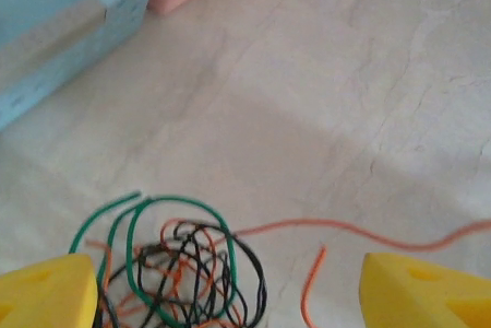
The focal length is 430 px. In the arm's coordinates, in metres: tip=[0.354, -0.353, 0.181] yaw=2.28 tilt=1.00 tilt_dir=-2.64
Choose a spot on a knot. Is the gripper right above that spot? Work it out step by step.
Knot: at (170, 289)
Where the gripper would land: (134, 323)
Offset right in the image ≈ 0.019 m
Offset up in the image ≈ 0.017 m
Image right, in the arm's axes = (cos(yaw), sin(yaw)) = (cos(2.28), sin(2.28)) = (-0.651, 0.759)
Image up, in the arm's axes = (-sin(yaw), cos(yaw)) = (-0.759, -0.651)
Move = offset right * image right + offset up * image up = 0.019 * (-0.651, 0.759) + 0.017 * (-0.759, -0.651) = (-0.025, 0.003) m
Goal = tip + move = (0.354, -0.353) + (-0.025, 0.003) = (0.329, -0.350) m
Distance to move = sqrt((-0.025)^2 + 0.003^2) = 0.025 m
Lined up (within 0.02 m)? 0.025 >= 0.02, so no
